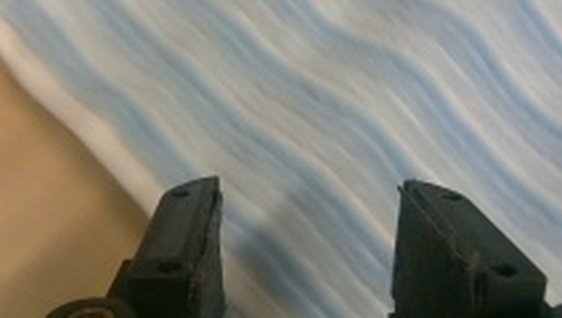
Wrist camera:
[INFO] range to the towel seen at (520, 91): 173 mm.
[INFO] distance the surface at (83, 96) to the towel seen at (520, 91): 125 mm.
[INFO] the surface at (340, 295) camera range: 152 mm.
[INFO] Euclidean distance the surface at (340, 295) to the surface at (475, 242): 74 mm.
